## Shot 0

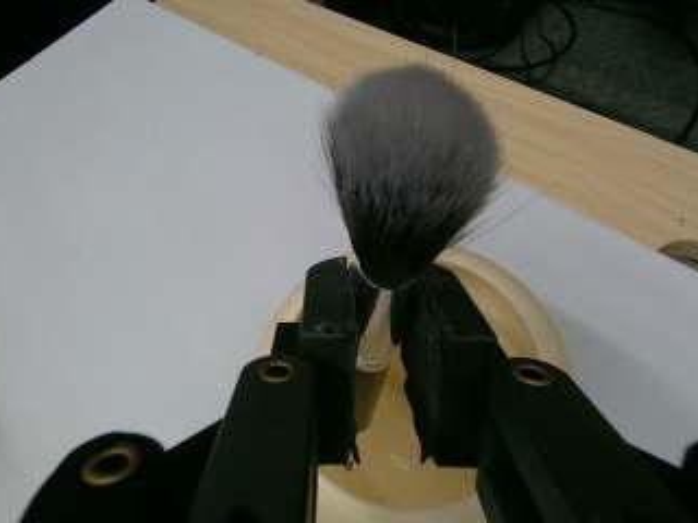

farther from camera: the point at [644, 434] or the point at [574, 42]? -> point at [574, 42]
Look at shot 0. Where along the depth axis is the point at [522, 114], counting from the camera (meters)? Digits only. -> 0.344
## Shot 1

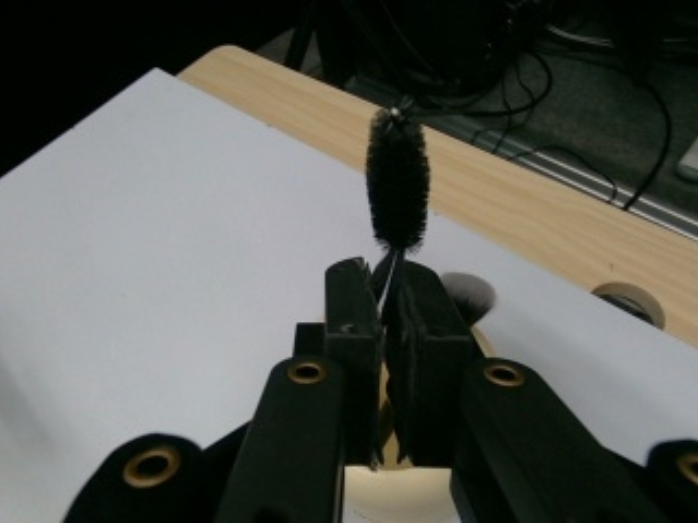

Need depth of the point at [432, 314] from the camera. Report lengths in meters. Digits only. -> 0.084
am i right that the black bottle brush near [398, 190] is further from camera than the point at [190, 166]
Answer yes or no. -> no
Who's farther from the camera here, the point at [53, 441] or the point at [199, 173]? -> point at [199, 173]
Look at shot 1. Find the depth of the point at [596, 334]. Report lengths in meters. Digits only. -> 0.309
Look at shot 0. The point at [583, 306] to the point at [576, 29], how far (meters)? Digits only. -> 1.322
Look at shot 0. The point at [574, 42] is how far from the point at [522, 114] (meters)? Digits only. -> 1.138
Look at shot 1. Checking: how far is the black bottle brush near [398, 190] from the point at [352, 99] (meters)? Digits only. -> 0.442
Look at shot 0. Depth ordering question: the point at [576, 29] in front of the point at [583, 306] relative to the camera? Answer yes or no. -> no
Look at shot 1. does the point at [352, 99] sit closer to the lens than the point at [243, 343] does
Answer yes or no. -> no
